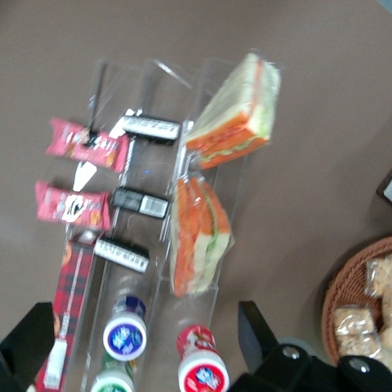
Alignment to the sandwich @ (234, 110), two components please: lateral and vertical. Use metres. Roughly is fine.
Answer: right 0.07; up 0.12
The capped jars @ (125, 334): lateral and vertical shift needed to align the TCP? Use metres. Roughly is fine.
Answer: left 0.05; down 0.15
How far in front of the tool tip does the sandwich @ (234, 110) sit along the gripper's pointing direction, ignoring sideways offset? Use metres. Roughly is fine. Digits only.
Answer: 0.16
